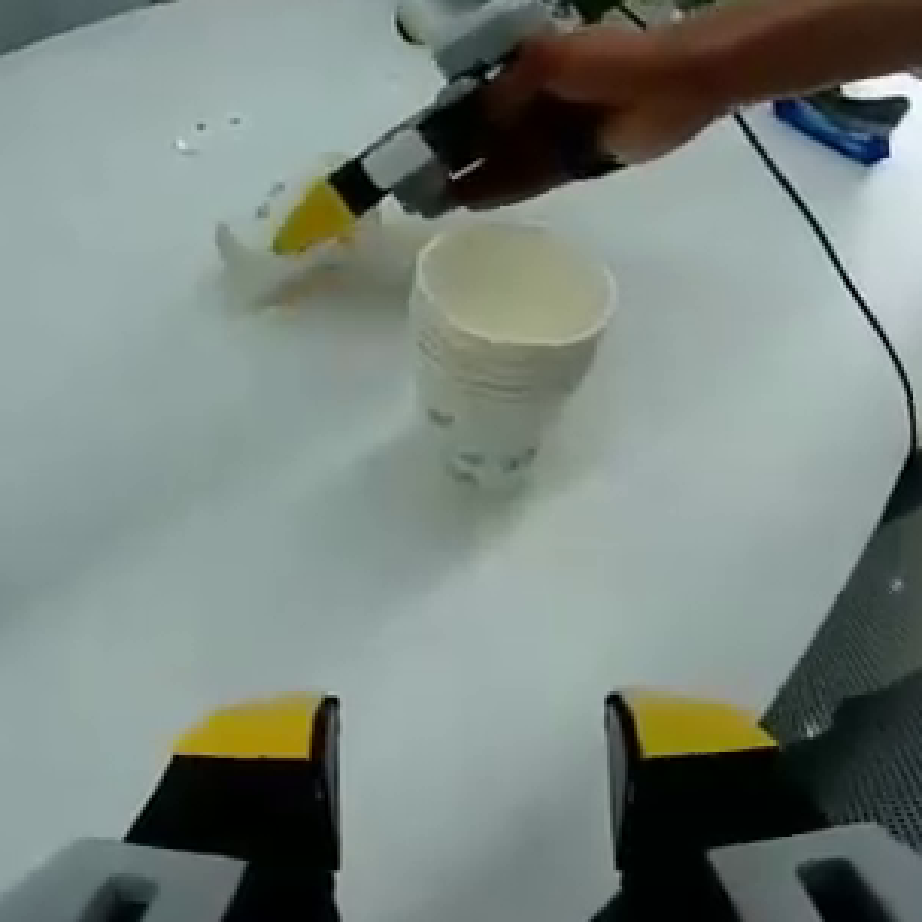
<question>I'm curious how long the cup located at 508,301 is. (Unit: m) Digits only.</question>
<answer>0.10</answer>
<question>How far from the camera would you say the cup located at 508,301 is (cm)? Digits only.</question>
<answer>27</answer>
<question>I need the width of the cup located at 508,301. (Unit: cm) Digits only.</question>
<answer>7</answer>
